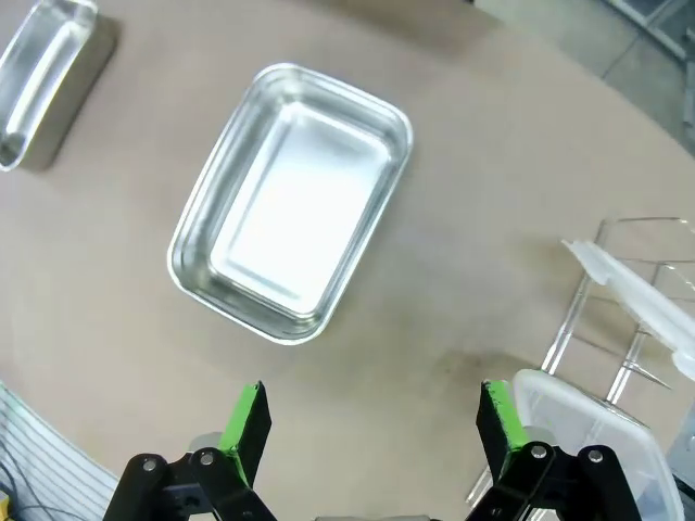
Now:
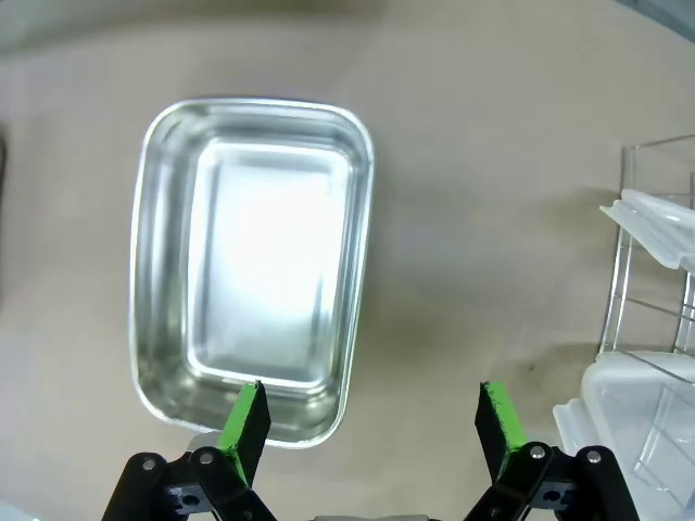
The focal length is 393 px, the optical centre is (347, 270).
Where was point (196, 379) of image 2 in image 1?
[211, 275]
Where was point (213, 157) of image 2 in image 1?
[289, 116]
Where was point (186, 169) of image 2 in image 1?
[268, 116]
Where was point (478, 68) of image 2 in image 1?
[507, 122]
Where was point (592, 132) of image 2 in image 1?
[580, 198]
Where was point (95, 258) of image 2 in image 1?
[163, 157]
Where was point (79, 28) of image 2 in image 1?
out of view
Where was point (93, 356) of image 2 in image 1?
[126, 234]
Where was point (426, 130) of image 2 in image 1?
[452, 153]
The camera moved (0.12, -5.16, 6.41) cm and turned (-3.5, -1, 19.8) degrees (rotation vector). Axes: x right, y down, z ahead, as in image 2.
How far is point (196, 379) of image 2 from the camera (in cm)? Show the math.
Match in image 1: (211, 275)
Lens distortion: too large to triangulate
Estimated depth ≈ 25.8 cm
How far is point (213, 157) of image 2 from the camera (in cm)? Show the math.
Match in image 1: (289, 116)
Lens distortion: too large to triangulate
Estimated depth ≈ 24.3 cm
